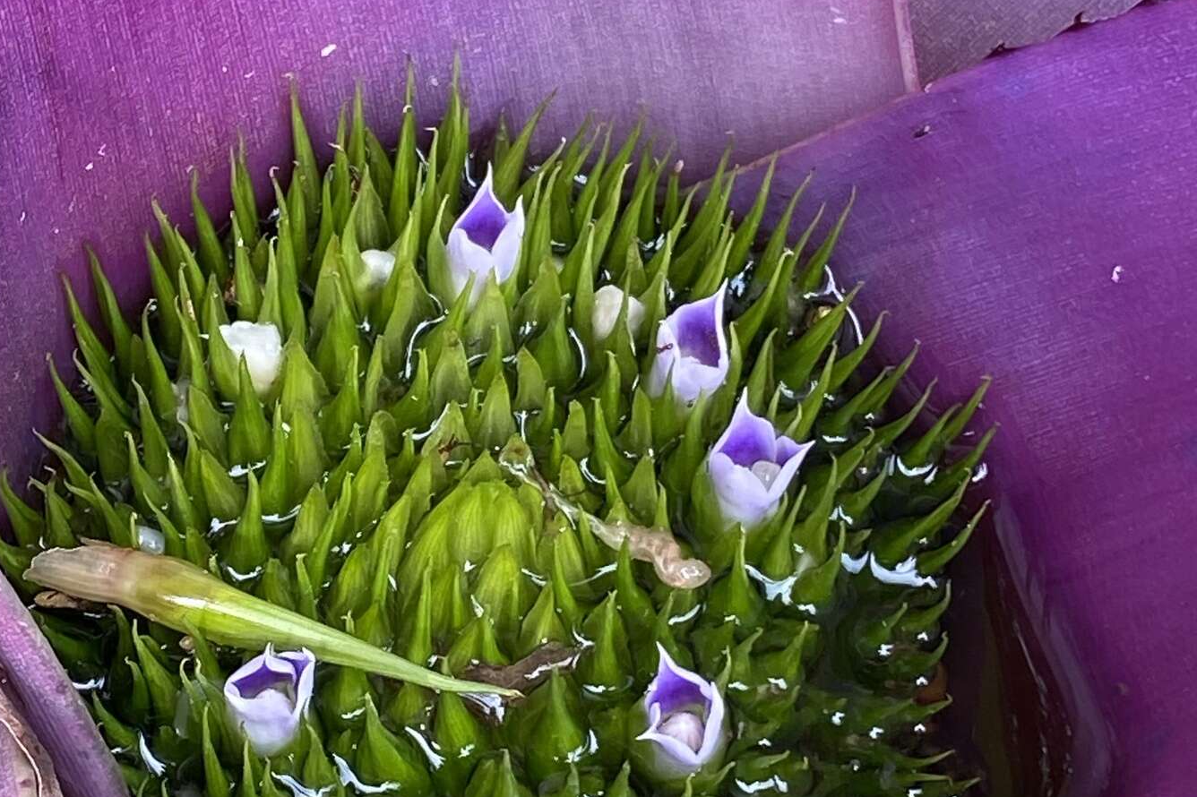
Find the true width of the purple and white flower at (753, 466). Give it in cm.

Close to 0.7 centimetres.

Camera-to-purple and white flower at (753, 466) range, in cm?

Close to 18.6 centimetres.

